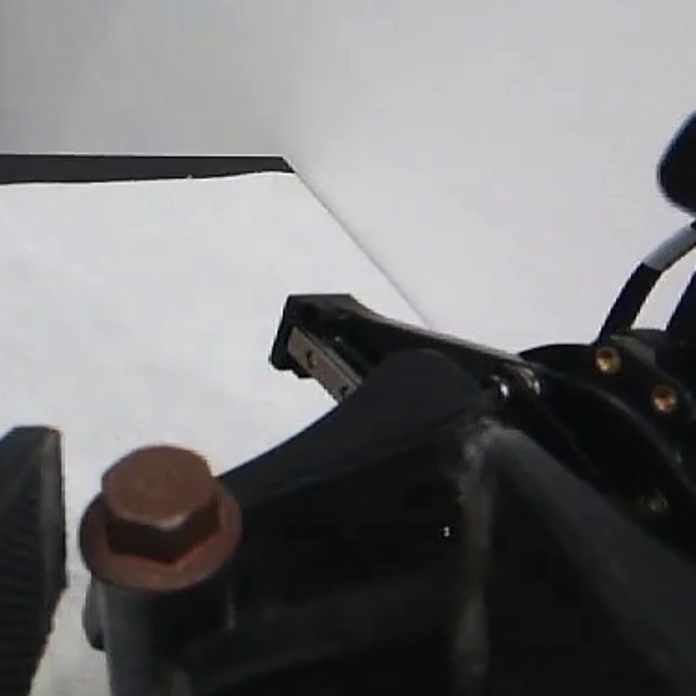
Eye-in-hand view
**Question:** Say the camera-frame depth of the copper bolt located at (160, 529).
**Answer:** Roughly 4.3 in

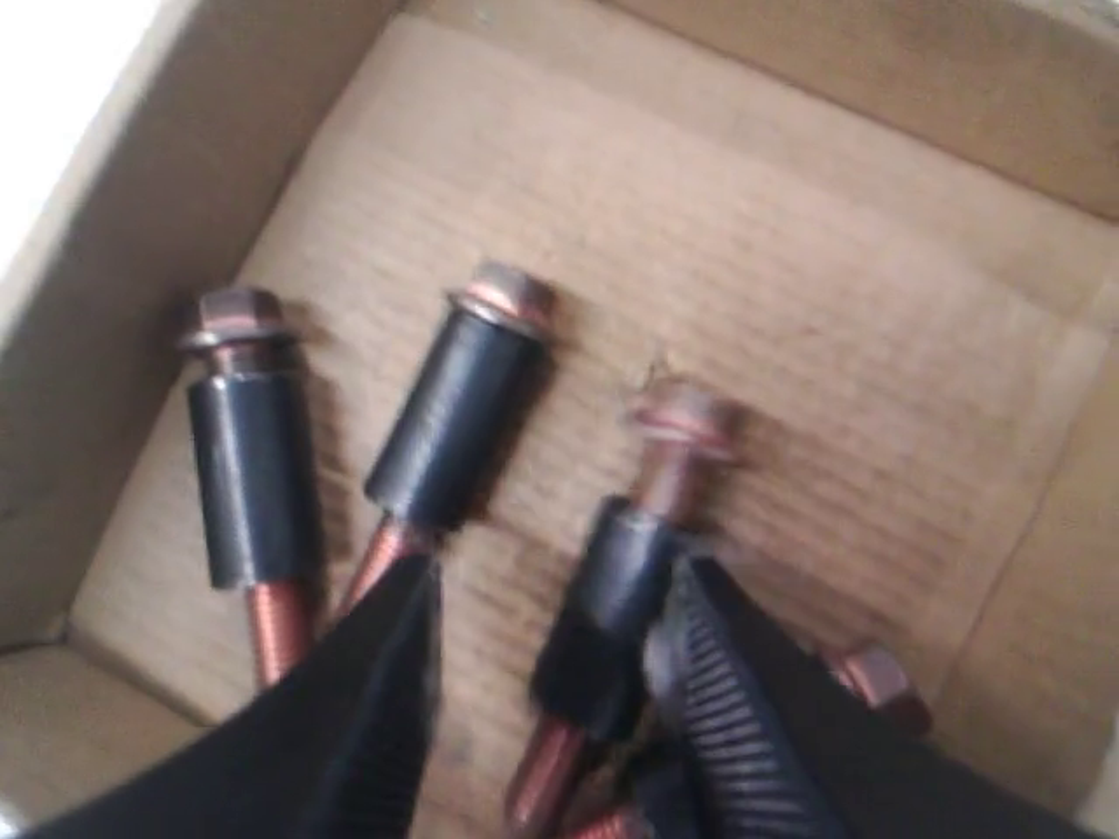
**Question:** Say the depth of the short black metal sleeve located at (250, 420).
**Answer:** Roughly 5.4 in

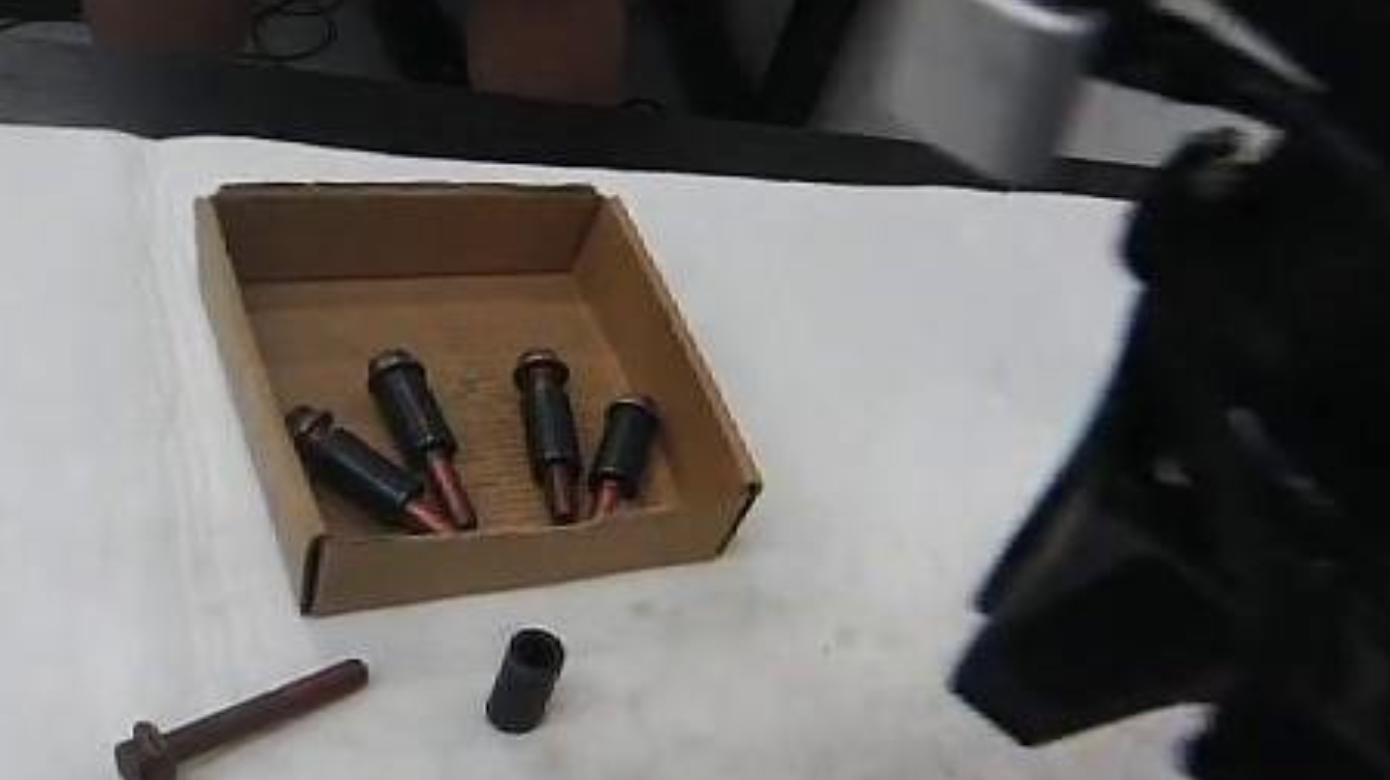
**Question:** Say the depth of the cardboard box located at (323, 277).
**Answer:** Roughly 22.3 in

